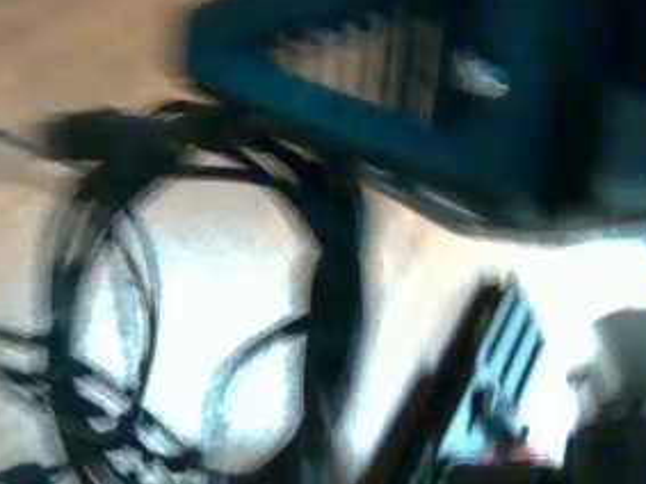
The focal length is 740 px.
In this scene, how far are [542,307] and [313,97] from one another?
0.515 m

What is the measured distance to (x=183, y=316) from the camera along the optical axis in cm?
34.6

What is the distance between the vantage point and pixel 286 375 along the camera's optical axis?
1.287 ft

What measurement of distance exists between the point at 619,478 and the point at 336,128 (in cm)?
25.5

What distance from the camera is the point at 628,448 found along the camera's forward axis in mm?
346

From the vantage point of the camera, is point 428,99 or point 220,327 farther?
point 220,327

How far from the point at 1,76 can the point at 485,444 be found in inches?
13.75

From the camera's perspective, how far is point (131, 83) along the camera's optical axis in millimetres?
351

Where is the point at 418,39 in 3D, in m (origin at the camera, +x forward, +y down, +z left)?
(0.154, -0.039, -0.017)

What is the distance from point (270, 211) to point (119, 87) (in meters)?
0.109

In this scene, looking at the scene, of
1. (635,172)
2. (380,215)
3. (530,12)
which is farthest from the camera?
(380,215)

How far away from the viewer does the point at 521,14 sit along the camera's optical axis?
0.489 feet

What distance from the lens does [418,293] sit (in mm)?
508

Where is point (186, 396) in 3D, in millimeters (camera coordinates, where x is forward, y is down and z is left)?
(336, 71, 64)

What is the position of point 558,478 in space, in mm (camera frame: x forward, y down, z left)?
(383, 116, -111)

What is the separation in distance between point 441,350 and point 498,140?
382 mm

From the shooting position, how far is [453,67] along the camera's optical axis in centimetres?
15.2

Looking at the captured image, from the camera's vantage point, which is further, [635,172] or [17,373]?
[17,373]

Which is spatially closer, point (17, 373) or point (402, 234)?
point (17, 373)

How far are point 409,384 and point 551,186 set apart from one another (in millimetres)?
349

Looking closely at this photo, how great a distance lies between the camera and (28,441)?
27.0 centimetres

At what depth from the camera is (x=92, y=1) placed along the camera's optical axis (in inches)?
13.56

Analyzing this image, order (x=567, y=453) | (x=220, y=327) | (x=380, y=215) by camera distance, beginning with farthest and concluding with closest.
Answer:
(x=380, y=215) > (x=567, y=453) > (x=220, y=327)
